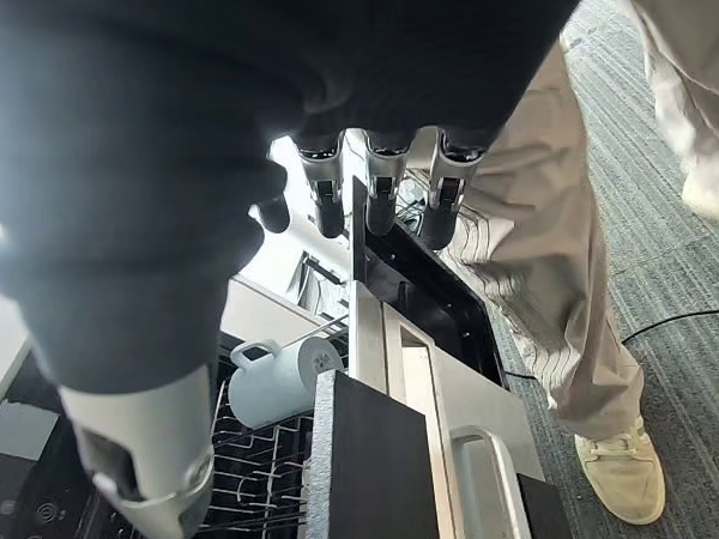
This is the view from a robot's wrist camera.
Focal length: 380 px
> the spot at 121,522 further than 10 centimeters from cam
yes
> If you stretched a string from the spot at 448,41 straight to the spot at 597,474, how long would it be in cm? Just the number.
71.9
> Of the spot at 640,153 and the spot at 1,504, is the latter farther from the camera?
no
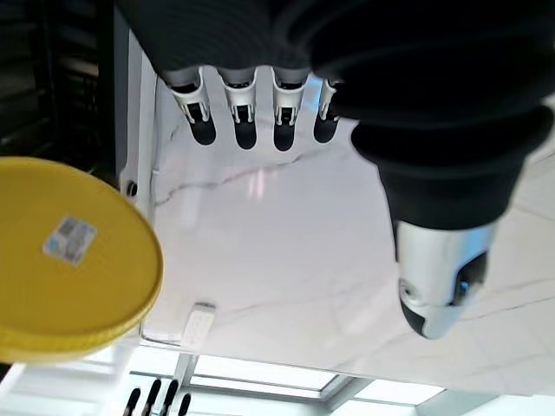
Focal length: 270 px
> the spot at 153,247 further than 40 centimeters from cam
no
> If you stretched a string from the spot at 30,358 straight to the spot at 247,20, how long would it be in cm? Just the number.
24.1
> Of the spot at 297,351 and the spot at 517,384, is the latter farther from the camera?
yes
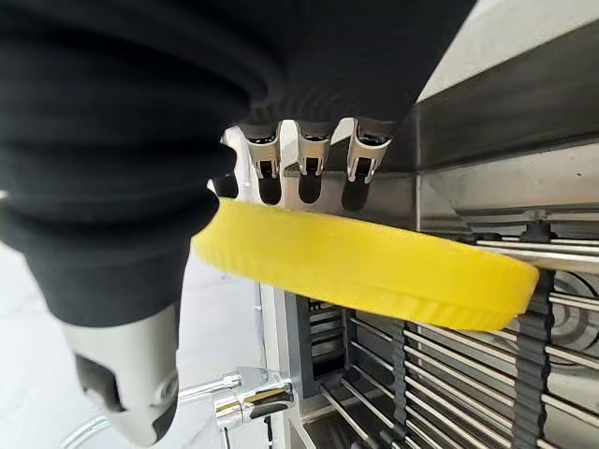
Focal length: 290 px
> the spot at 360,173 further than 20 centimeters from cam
no
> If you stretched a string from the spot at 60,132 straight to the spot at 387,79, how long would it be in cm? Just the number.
7.1
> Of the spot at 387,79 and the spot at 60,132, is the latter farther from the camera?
no
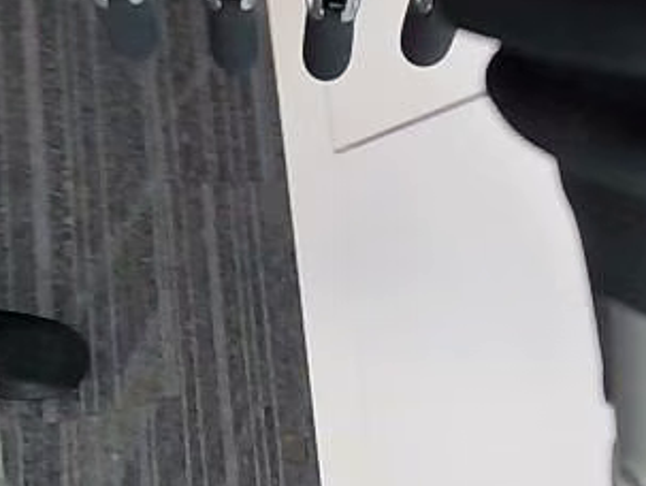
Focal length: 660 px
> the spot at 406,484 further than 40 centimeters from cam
yes
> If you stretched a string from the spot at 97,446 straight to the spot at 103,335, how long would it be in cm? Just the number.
9.7
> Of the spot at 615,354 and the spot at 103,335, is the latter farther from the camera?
yes
